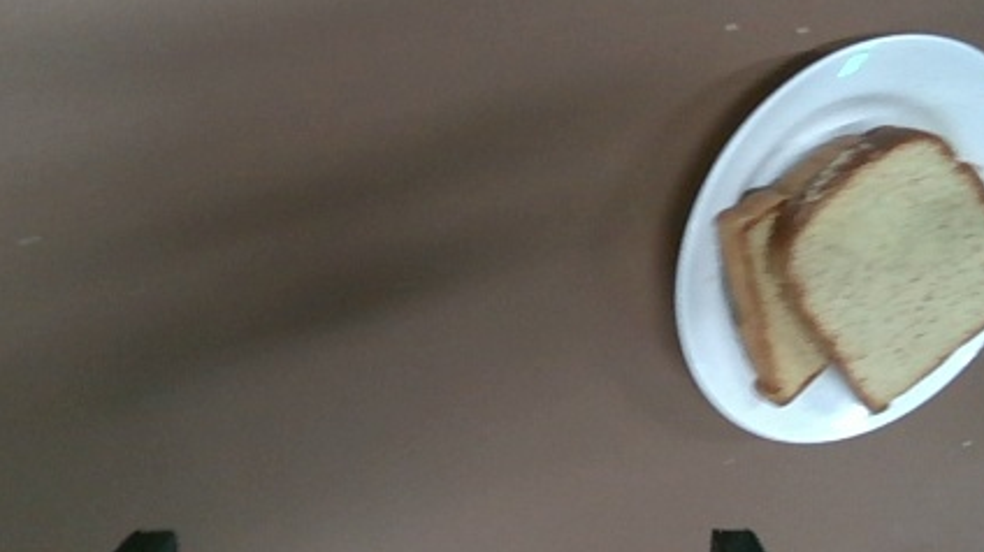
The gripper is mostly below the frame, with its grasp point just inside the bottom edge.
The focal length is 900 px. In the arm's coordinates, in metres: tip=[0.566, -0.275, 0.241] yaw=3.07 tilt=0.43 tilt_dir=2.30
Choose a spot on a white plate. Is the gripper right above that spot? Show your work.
White plate: pixel (938, 84)
Where the gripper would land: (297, 157)
Error right in the picture ~ 0.315 m
Error up in the picture ~ 0.006 m
Picture right, in the arm's axes = (cos(yaw), sin(yaw)) = (cos(3.07), sin(3.07)) = (-0.997, 0.072)
Picture up, in the arm's axes = (-sin(yaw), cos(yaw)) = (-0.072, -0.997)
Move = error right * picture right + error up * picture up = 0.315 * (-0.997, 0.072) + 0.006 * (-0.072, -0.997) = (-0.314, 0.017) m
Target = tip + move = (0.566, -0.275) + (-0.314, 0.017) = (0.252, -0.258) m
Length of the move = sqrt((-0.314)**2 + 0.017**2) = 0.314 m
Lined up (within 0.02 m)? 0.314 >= 0.02, so no
